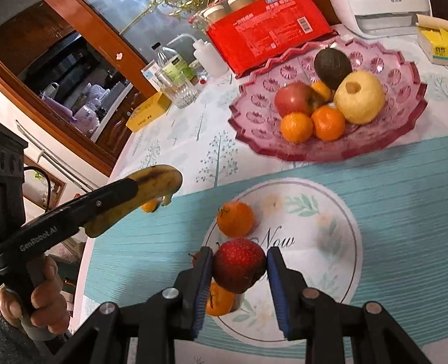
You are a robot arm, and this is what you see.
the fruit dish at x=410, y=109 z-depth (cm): 15.3
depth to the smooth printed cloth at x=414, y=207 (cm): 15.7
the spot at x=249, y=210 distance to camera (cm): 25.0
